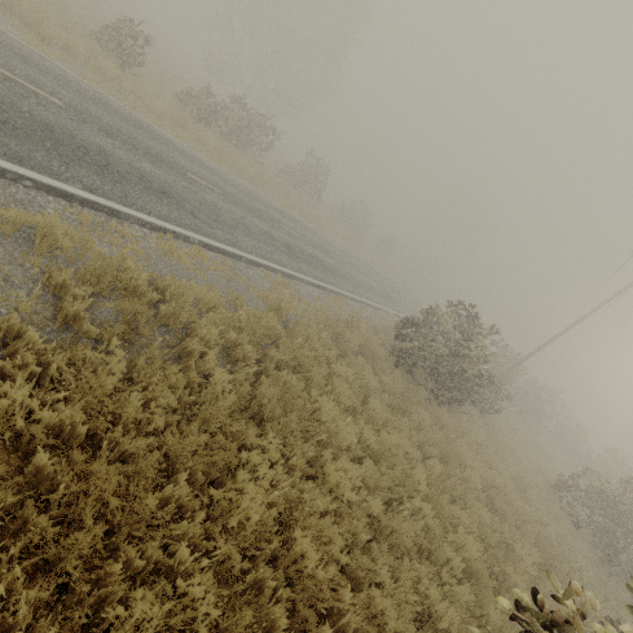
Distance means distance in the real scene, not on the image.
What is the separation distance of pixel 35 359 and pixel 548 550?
1312 cm

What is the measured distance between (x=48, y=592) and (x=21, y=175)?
19.7ft

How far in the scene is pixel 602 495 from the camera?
17.3m

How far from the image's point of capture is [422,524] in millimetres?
7435

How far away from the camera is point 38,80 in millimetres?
9066

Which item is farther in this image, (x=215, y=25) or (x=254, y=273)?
(x=215, y=25)

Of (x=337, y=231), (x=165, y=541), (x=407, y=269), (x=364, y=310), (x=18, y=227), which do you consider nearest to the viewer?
(x=165, y=541)

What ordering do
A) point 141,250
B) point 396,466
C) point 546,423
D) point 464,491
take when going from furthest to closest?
point 546,423, point 464,491, point 396,466, point 141,250

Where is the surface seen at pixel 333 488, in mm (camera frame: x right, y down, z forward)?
(230, 2579, 6178)

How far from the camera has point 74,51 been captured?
1361cm

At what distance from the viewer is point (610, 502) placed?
56.5 feet

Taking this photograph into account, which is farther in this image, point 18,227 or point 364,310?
point 364,310

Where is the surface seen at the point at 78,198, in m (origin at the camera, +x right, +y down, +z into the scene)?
(-4.17, -2.05, 6.93)

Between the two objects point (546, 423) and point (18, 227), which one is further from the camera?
point (546, 423)

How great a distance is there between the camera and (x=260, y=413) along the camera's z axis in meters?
6.43

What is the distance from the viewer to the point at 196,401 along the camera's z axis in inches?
224

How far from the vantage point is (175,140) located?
610 inches

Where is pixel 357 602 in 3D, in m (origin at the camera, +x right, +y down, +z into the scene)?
(0.49, 3.48, 5.01)

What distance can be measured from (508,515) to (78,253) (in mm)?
11900

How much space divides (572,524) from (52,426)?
20.5 metres
